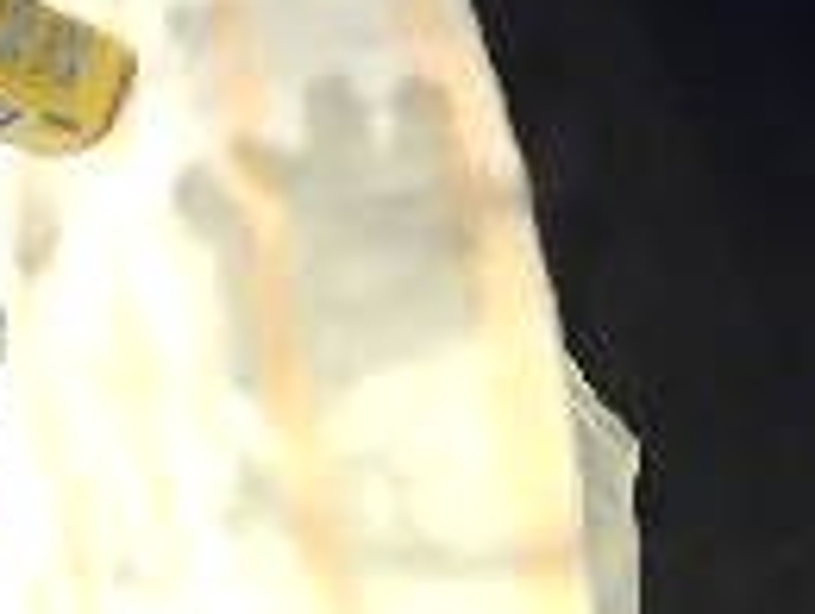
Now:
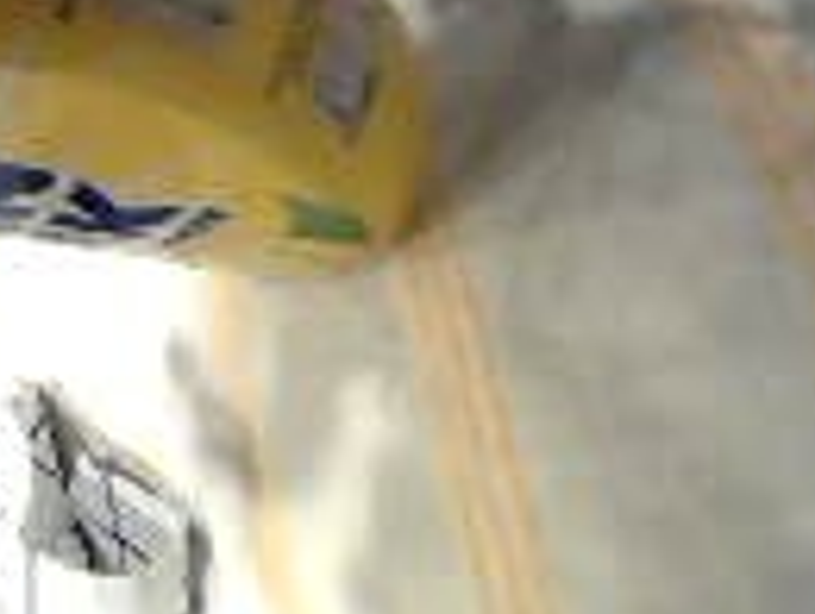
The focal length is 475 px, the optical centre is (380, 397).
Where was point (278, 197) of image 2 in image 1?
[37, 108]
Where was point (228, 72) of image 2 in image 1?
[19, 67]
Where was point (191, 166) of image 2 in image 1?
[6, 95]
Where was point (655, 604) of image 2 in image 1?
[168, 277]
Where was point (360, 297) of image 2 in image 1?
[84, 161]
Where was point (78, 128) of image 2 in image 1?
out of view
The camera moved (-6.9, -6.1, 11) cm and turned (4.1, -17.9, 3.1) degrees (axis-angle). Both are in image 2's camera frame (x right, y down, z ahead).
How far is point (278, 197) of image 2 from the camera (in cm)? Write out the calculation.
Same point in image 1: (37, 108)
Lens distortion: too large to triangulate
Depth by eye ≈ 6.1 cm
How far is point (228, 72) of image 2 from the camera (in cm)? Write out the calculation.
Same point in image 1: (19, 67)
Lens distortion: too large to triangulate
Depth by eye ≈ 4.2 cm
